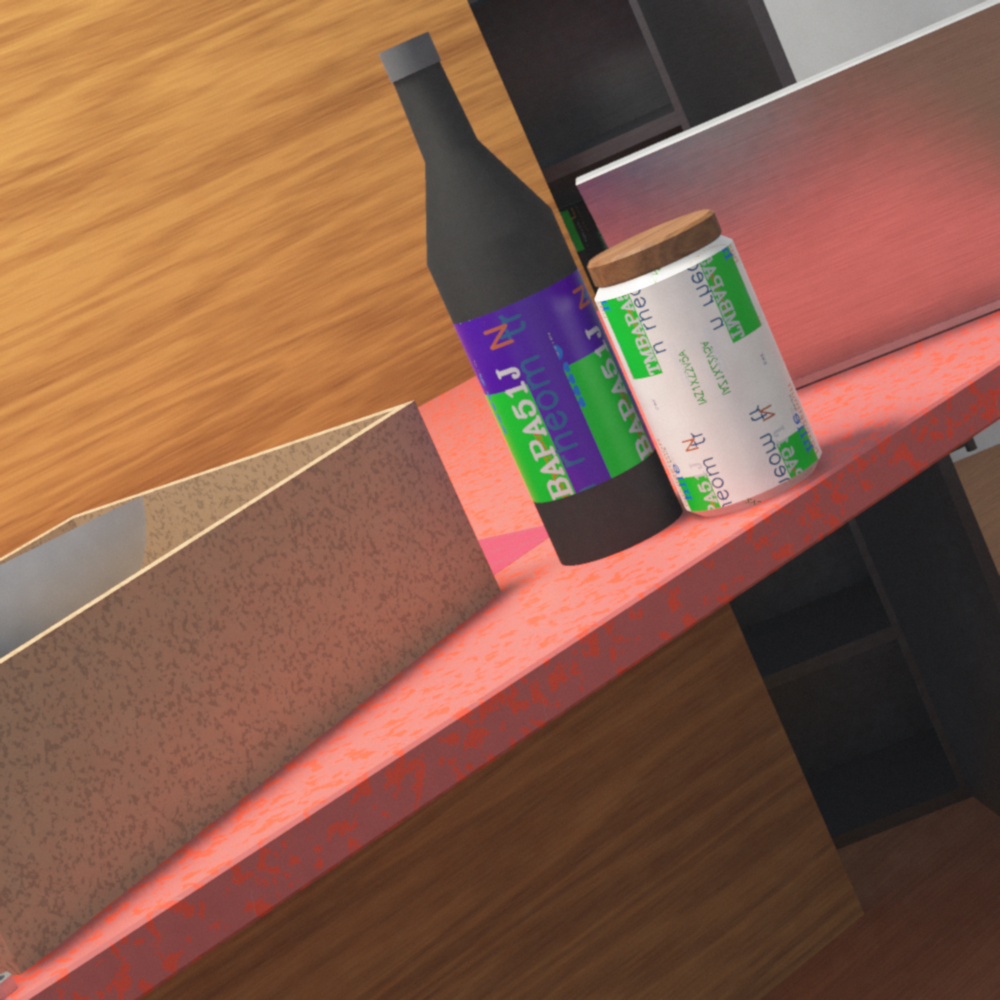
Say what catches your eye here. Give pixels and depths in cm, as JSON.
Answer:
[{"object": "jar", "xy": [704, 365], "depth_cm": 118.4}]

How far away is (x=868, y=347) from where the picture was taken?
143.7 centimetres

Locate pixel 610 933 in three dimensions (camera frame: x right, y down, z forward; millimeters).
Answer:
(112, 441, 2268)

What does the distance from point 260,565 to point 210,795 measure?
0.125 meters

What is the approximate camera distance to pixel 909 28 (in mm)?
3983

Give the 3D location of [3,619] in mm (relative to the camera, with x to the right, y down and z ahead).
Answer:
(-249, 60, 1117)

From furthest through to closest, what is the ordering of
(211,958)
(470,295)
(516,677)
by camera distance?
(211,958) → (470,295) → (516,677)

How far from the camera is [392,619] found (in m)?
1.194

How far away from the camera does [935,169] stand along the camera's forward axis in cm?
136.7

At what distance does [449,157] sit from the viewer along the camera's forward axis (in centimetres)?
121.4

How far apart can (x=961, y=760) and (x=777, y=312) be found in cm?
130.2

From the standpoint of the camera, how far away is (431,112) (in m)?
1.211

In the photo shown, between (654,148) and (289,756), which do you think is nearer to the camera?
(289,756)

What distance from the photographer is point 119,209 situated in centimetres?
203.8

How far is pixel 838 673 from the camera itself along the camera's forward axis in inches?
112.17

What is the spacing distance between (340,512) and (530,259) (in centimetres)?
17.2

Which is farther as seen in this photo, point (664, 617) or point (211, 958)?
point (211, 958)

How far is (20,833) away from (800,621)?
6.178 feet
